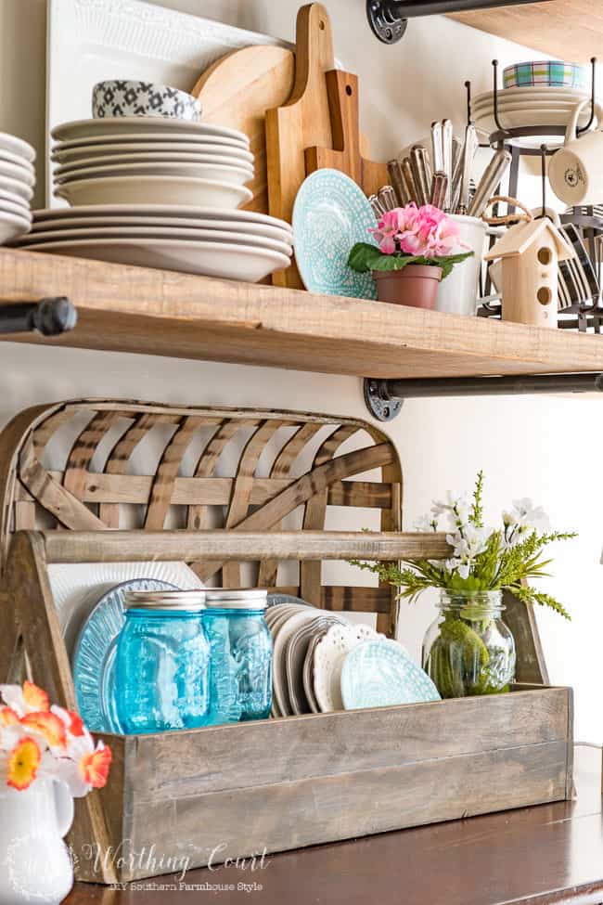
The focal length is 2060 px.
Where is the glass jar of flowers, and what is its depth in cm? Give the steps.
Pixel: (475, 590)
Edges: (453, 696), (482, 473)
Span in the image = √((482 - 453)² + (696 - 473)²) = 225 px
Real span ≈ 28.7 cm
Distance from the camera = focal length · real span / span in the image = 2060 · 28.7 / 225 = 262.8 cm
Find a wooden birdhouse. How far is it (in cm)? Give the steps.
Pixel: (531, 271)
Edges: (528, 323), (533, 220)
Span in the image = √((533 - 528)² + (323 - 220)²) = 103 px
Real span ≈ 13.8 cm
Distance from the camera = focal length · real span / span in the image = 2060 · 13.8 / 103 = 276.0 cm
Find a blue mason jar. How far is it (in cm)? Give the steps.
Pixel: (163, 662)
Edges: (160, 730), (167, 591)
Span in the image = √((167 - 160)² + (730 - 591)²) = 139 px
Real span ≈ 15.4 cm
Distance from the camera = focal length · real span / span in the image = 2060 · 15.4 / 139 = 228.2 cm
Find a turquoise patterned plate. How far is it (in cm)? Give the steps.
Pixel: (103, 654)
Edges: (86, 725), (123, 582)
Span in the image = √((123 - 86)² + (725 - 582)²) = 148 px
Real span ≈ 17.1 cm
Distance from the camera = focal length · real span / span in the image = 2060 · 17.1 / 148 = 238.0 cm
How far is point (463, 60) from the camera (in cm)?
317.3
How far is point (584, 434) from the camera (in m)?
3.429
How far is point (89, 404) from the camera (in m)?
2.492
